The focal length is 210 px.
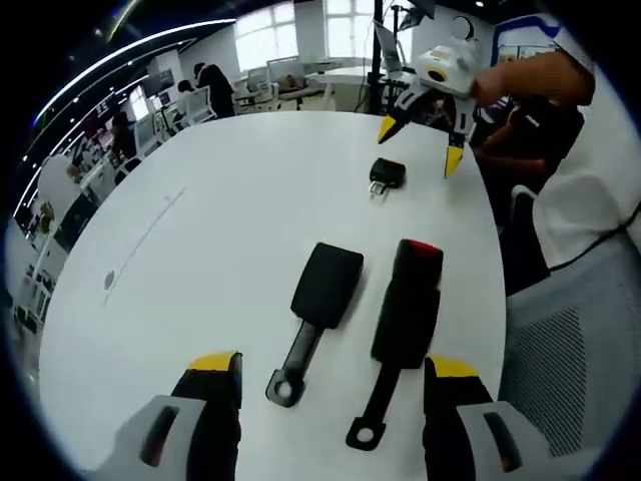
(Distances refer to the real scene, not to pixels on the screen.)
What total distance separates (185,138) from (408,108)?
713 mm

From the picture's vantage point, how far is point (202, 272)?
0.727 ft

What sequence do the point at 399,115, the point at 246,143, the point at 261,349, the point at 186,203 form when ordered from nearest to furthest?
the point at 261,349 → the point at 399,115 → the point at 186,203 → the point at 246,143

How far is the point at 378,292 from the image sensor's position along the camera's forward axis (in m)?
0.203

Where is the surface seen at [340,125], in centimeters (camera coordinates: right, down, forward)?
(2.5, -31.6, 45.0)

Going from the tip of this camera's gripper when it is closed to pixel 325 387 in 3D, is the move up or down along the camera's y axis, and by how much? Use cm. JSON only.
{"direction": "down", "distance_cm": 5.2}

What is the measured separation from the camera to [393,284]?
18.3 centimetres

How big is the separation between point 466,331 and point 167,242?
40.4 cm

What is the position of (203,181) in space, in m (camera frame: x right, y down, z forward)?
(-0.242, -0.140, 0.338)

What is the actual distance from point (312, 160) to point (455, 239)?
0.263 m

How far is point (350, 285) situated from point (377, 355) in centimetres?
6.6

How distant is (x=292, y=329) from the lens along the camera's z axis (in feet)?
0.607

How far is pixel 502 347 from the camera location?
15.5 cm

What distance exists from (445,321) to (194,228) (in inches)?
13.38

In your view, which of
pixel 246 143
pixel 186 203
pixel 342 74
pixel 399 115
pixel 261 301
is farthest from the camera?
pixel 342 74

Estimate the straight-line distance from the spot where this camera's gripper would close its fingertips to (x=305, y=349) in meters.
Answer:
0.066

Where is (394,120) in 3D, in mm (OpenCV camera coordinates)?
(98, -204, 265)

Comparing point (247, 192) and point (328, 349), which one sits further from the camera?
point (247, 192)

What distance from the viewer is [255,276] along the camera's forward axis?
217 mm

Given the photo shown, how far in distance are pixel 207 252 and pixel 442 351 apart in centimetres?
28.6

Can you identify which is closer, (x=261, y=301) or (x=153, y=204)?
(x=261, y=301)

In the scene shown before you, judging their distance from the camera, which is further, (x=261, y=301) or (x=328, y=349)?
(x=261, y=301)

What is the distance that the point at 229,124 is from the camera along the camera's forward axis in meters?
0.538

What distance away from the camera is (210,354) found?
167 millimetres

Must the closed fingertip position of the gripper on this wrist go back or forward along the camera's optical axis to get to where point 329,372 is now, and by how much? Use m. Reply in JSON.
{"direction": "forward", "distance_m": 0.045}

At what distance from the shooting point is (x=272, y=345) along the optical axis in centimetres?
17.5

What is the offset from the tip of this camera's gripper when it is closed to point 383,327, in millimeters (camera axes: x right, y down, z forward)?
(40, 1, 49)
